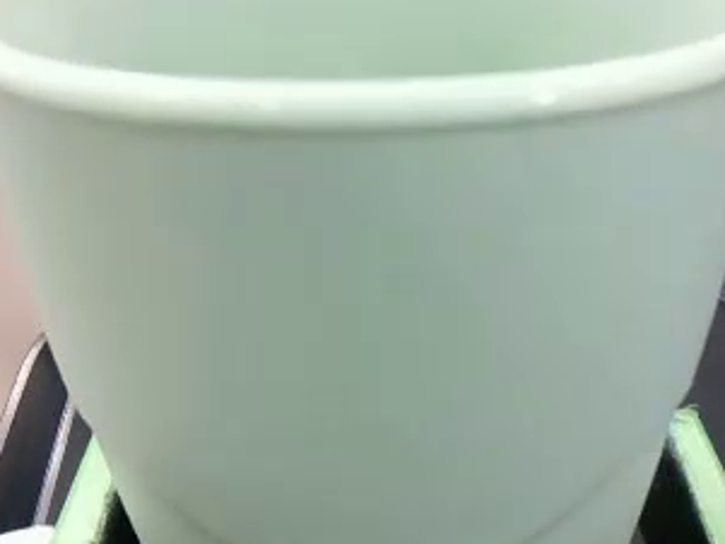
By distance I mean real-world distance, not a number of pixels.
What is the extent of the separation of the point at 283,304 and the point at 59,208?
2.0 cm

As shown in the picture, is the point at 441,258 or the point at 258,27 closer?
the point at 441,258

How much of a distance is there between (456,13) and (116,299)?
7.4 cm

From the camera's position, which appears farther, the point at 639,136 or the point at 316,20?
the point at 316,20

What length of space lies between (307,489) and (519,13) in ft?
0.245

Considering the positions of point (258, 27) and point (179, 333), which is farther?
point (258, 27)

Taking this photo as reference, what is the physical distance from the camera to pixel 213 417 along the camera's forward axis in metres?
0.072

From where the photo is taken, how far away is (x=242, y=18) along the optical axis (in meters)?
0.118

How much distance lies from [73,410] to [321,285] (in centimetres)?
23.1

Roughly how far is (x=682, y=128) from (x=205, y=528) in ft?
0.198

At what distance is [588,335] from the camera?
6.6 cm

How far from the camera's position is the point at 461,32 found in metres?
0.122

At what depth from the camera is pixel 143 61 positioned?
110 mm

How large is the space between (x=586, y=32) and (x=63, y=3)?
0.068 m

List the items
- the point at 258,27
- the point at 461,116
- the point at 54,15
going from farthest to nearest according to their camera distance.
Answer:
the point at 258,27 > the point at 54,15 > the point at 461,116

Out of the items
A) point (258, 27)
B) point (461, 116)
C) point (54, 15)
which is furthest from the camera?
point (258, 27)

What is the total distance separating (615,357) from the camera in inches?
2.73

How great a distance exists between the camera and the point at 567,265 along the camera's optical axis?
0.198 ft

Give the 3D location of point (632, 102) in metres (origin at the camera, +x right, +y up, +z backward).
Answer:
(0.017, 0.011, -0.054)

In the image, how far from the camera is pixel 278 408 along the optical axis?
6.9 centimetres

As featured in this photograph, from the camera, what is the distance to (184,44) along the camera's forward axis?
11.4cm

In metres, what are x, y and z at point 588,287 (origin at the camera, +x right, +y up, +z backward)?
(0.017, -0.001, -0.063)

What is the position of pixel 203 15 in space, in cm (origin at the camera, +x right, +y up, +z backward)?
(-2.2, 3.5, -11.4)
